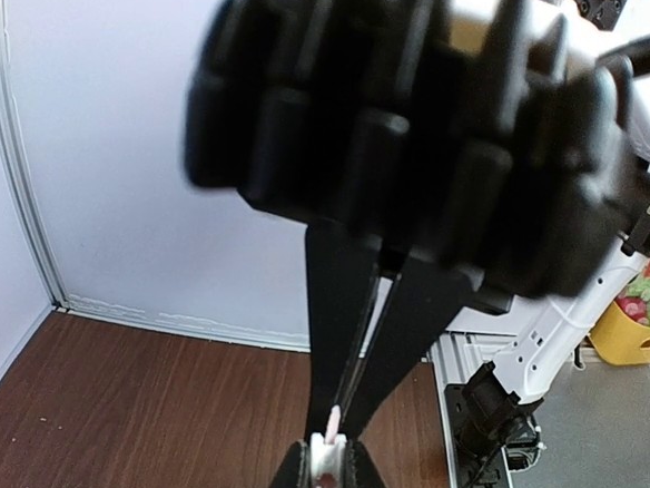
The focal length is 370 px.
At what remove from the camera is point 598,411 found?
46.5 centimetres

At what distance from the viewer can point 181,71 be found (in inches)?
16.58

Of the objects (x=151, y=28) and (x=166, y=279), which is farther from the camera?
(x=166, y=279)

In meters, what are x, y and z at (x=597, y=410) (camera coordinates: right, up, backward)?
(0.456, -0.270, -0.467)

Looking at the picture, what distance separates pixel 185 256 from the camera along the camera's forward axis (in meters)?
0.565

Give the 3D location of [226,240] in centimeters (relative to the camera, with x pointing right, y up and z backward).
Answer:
(-14.7, 0.6, -54.6)

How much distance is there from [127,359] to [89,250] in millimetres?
208

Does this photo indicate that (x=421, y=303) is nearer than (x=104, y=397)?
Yes

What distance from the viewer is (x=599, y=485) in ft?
1.168

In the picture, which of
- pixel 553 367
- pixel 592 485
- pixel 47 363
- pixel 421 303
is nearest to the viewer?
pixel 421 303

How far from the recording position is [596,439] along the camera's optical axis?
42.1 centimetres

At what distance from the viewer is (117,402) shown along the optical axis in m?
0.446

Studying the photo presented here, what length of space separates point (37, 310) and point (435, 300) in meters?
0.756

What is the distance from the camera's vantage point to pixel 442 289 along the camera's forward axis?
0.289ft

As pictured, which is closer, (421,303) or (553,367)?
(421,303)

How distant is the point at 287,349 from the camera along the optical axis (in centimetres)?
57.3

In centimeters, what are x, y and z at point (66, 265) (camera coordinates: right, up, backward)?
(-48.9, -3.5, -59.2)

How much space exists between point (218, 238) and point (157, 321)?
0.658 feet

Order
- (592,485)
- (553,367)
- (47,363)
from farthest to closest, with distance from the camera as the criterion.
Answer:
1. (47,363)
2. (592,485)
3. (553,367)

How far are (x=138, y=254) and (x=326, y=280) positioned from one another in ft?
1.861

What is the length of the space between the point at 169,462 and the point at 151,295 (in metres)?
0.312

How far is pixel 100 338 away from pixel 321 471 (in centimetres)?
60.3

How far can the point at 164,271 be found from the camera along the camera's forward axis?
58.3 cm
